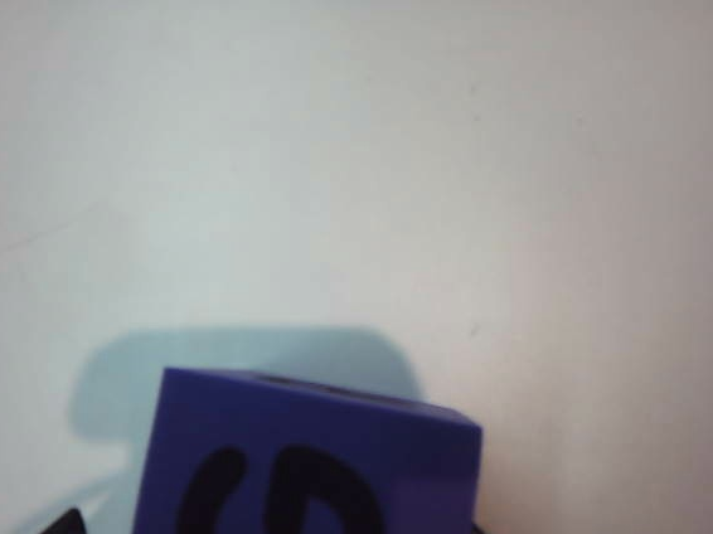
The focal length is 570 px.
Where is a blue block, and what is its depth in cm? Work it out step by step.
Pixel: (289, 491)
Opposite edges: (142, 482), (470, 525)
Size in pixels = sqrt((470 - 142)^2 + (525 - 482)^2) = 331 px
Real size ≈ 4.9 cm
Depth = focal length * real size / size in pixels = 570 * 4.9 / 331 = 8.4 cm
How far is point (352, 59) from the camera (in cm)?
14.6
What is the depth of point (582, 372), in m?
0.13
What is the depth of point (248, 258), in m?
0.14
